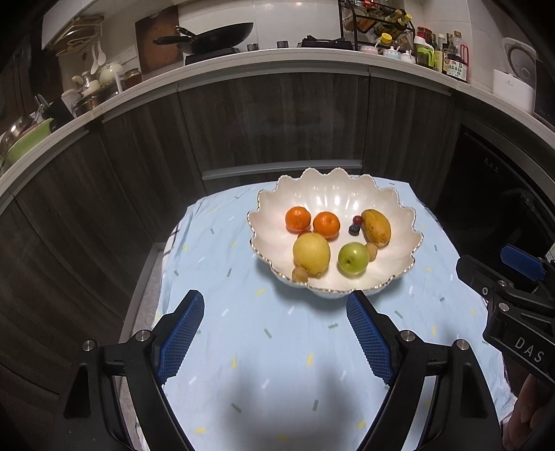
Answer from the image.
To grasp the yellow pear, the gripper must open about 60 mm.
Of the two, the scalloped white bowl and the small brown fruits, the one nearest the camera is the small brown fruits.
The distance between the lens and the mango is 324 mm.
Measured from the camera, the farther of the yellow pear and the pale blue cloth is the yellow pear.
